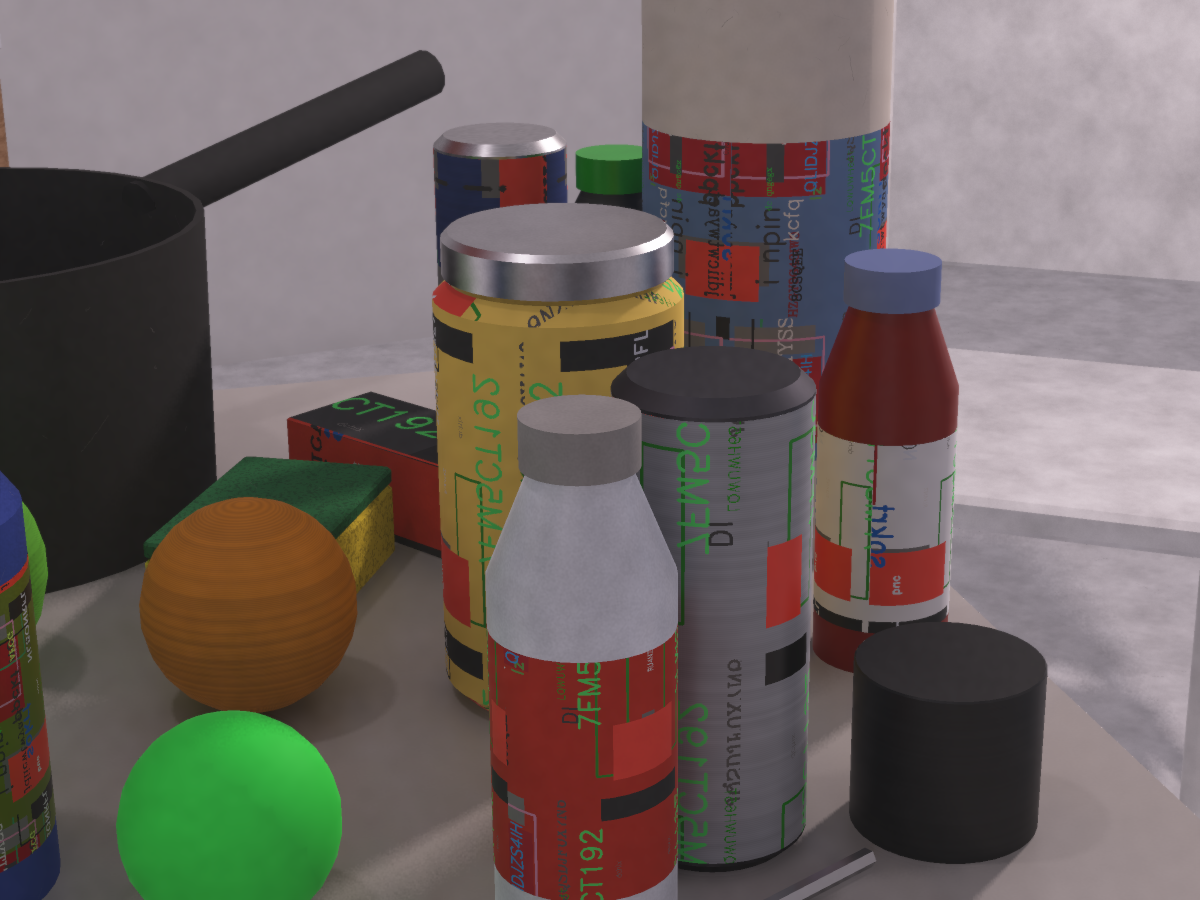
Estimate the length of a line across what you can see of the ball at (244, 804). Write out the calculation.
Actual size ≈ 5.5 cm
Edges: (119, 804), (340, 804)
Size in pixels = 340 - 119 = 221 px
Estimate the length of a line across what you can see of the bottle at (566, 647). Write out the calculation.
Actual size ≈ 4.7 cm
Edges: (487, 647), (677, 647)
Size in pixels = 677 - 487 = 190 px
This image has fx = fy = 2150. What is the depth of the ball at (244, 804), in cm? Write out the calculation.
Depth = focal length * actual size / size in pixels = 2150 * 5.5 / 221 = 53.5 cm
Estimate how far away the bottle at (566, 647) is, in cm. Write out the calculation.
Depth = focal length * actual size / size in pixels = 2150 * 4.7 / 190 = 53.2 cm
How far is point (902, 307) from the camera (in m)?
0.656
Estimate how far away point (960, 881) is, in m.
0.571
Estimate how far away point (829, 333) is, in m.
0.752
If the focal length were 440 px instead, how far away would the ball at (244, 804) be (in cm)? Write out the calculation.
Depth = focal length * actual size / size in pixels = 440 * 5.5 / 221 = 11.0 cm
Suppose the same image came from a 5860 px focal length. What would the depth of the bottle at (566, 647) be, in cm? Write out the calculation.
Depth = focal length * actual size / size in pixels = 5860 * 4.7 / 190 = 145.0 cm
